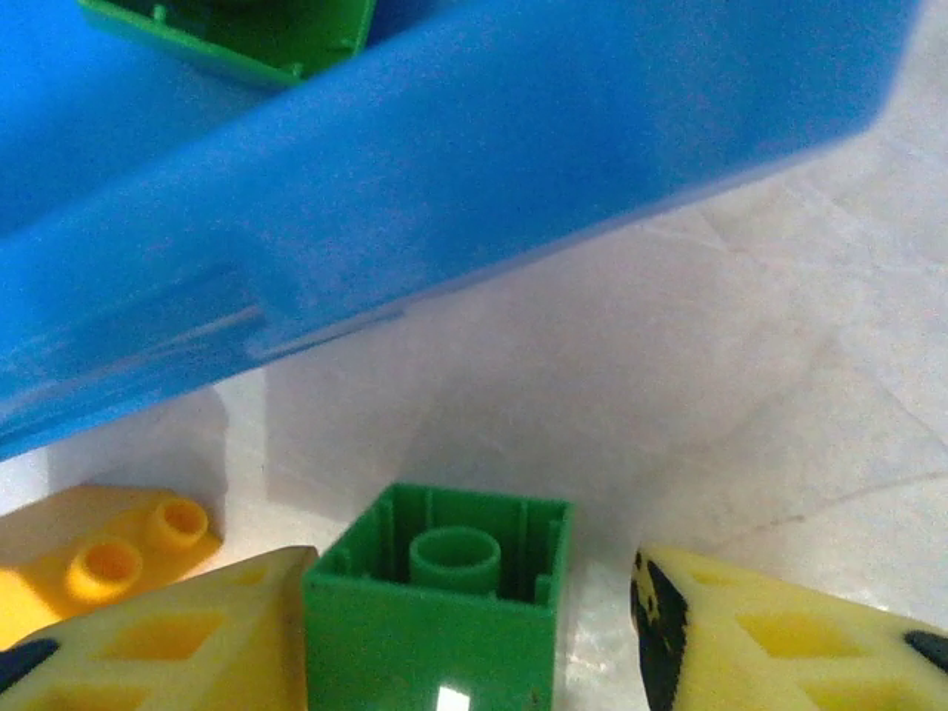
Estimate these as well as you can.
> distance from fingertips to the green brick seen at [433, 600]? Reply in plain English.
The straight-line distance between the gripper tips and the green brick seen at [433, 600] is 1.0 inches.
